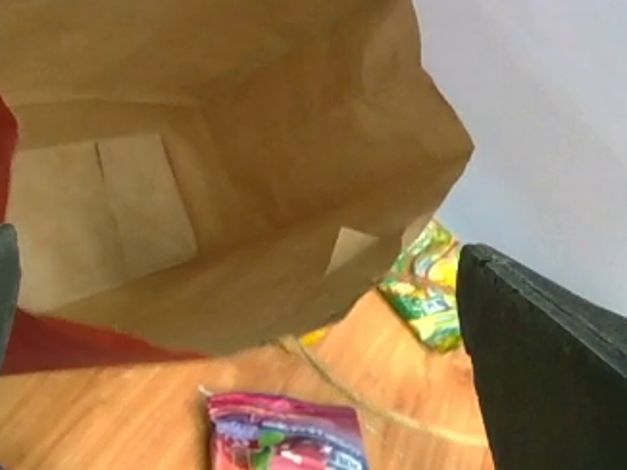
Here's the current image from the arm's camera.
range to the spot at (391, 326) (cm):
70.7
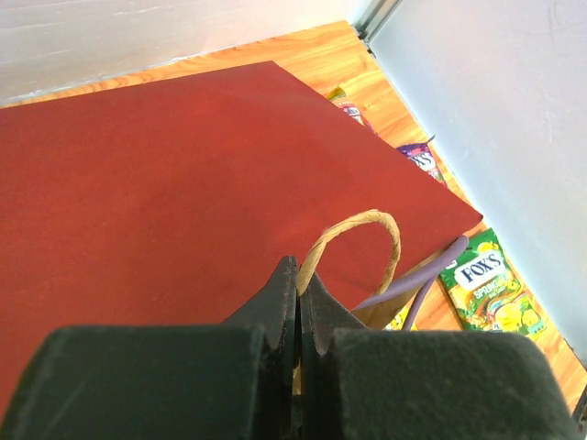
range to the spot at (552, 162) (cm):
52.7
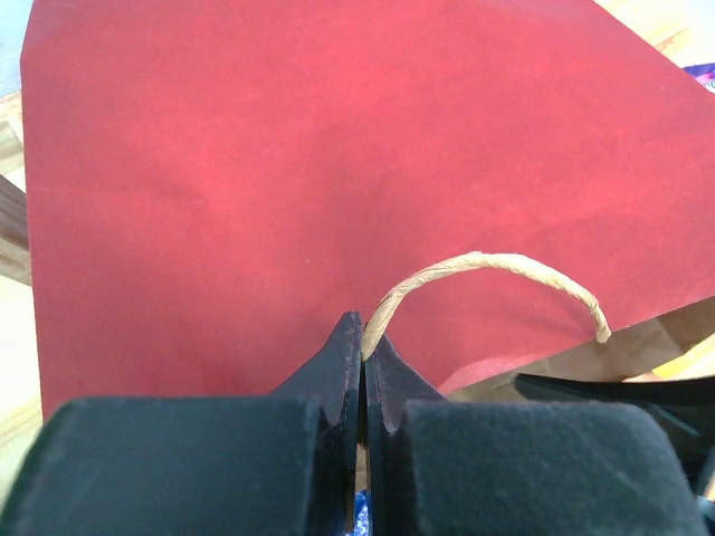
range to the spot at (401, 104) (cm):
25.0
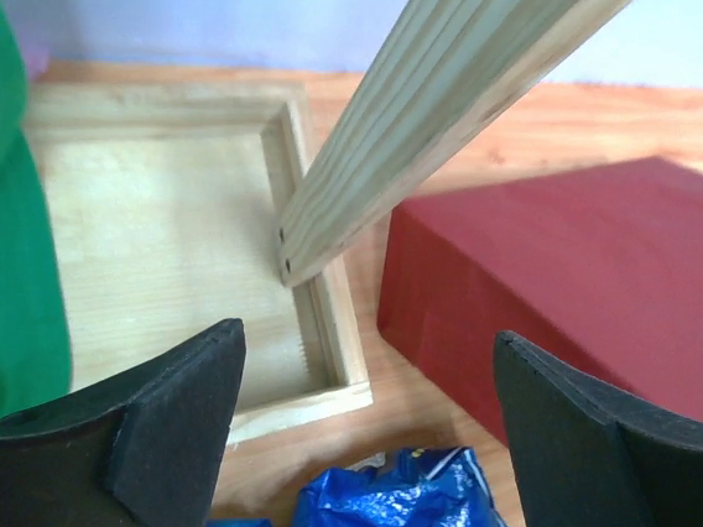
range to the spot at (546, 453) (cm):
10.0
